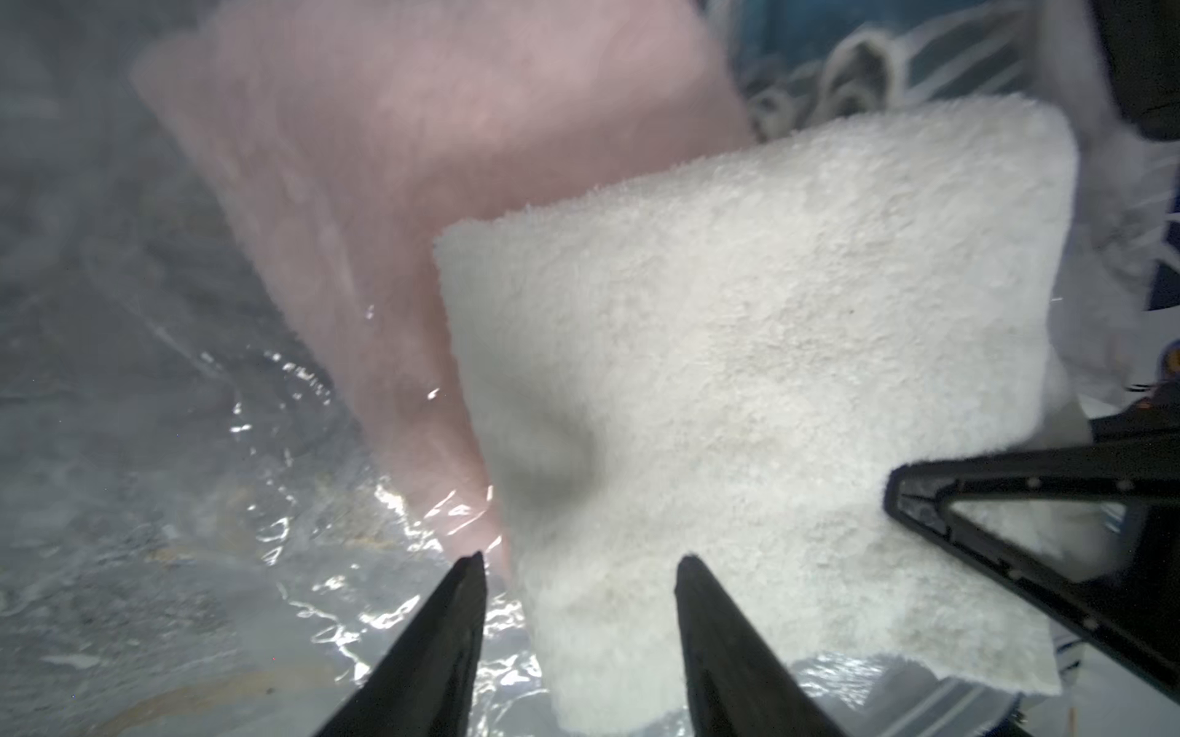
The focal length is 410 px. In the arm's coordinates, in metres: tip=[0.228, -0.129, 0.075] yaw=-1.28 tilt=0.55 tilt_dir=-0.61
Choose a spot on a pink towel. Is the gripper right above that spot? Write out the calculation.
Pink towel: at (383, 190)
Spot straight below the gripper: (509, 475)
Gap right in the picture ~ -0.036 m
Gap up in the picture ~ 0.090 m
Picture right, in the arm's axes = (cos(yaw), sin(yaw)) = (cos(-1.28), sin(-1.28)) = (0.287, -0.958)
Picture up, in the arm's axes = (-sin(yaw), cos(yaw)) = (0.958, 0.287)
Move = gap right * picture right + gap up * picture up = -0.036 * (0.287, -0.958) + 0.090 * (0.958, 0.287) = (0.076, 0.060) m
Goal = tip + move = (0.228, -0.129) + (0.076, 0.060) = (0.304, -0.069) m
Distance to move = sqrt(0.076**2 + 0.060**2) = 0.097 m
Lined up (within 0.02 m)? 0.097 >= 0.02, so no
